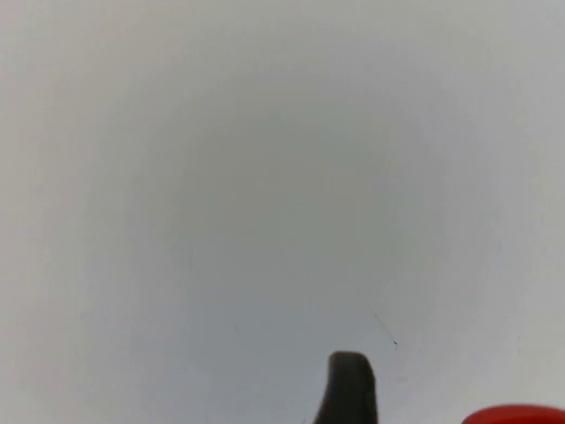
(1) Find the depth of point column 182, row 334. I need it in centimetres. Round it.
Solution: about 67 cm
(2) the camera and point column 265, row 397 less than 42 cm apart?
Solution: nope
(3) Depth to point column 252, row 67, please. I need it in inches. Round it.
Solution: about 25 in
